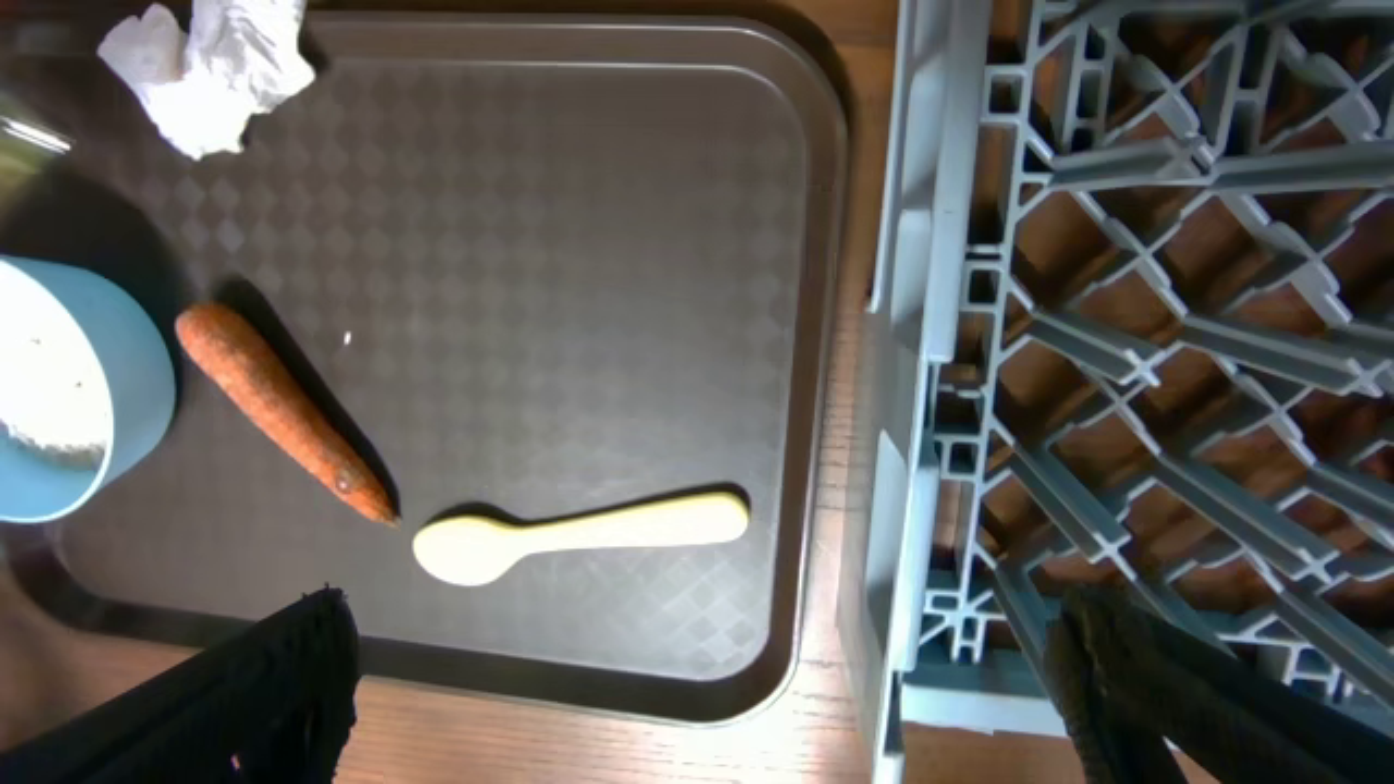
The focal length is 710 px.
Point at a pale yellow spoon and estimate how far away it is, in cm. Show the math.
Pixel: (467, 547)
Endpoints: (417, 556), (748, 523)
Size in the image = √((748 − 417)² + (556 − 523)²) = 333 px
True size ≈ 15.8 cm
Depth = focal length × true size ÷ size in the image = 710 × 15.8 ÷ 333 = 33.7 cm
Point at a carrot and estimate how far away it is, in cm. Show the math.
Pixel: (229, 351)
Endpoints: (189, 309), (396, 525)
Size in the image = √((396 − 189)² + (525 − 309)²) = 299 px
True size ≈ 12.7 cm
Depth = focal length × true size ÷ size in the image = 710 × 12.7 ÷ 299 = 30.2 cm
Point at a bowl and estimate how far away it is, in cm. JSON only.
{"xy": [46, 488], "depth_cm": 33.1}
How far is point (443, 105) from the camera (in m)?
0.286
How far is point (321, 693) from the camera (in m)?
0.089
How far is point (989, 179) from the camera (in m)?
0.256
